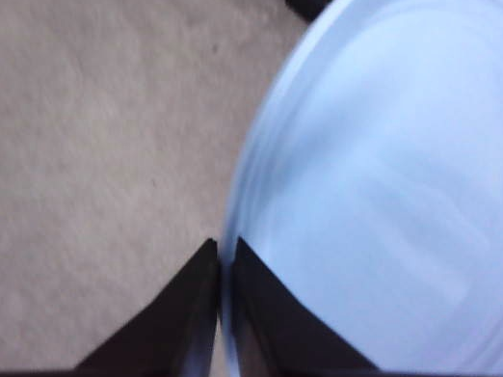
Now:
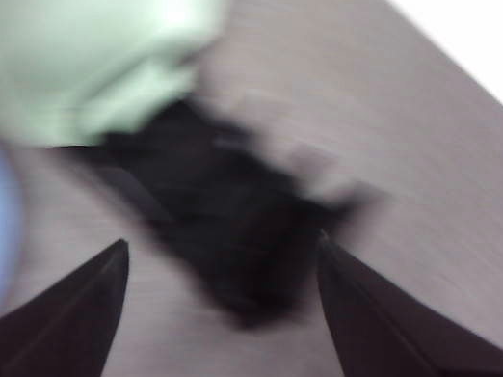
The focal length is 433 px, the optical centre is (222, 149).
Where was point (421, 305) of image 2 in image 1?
on the gripper
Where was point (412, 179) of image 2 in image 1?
out of view
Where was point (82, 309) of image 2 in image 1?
on the gripper
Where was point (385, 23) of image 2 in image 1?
out of view
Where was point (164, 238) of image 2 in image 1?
[298, 2]
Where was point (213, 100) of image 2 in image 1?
out of view
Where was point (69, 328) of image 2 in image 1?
on the gripper
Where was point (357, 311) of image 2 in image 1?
on the gripper
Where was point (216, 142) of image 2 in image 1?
out of view
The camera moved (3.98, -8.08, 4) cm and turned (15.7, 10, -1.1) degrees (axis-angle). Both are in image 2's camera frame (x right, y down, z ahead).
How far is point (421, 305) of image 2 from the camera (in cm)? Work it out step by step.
In image 1: it moves with the camera, so can't triangulate
Estimated depth ≈ 8.4 cm
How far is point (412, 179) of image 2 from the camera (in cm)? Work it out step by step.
In image 1: out of view, so can't triangulate
Estimated depth ≈ 44.8 cm
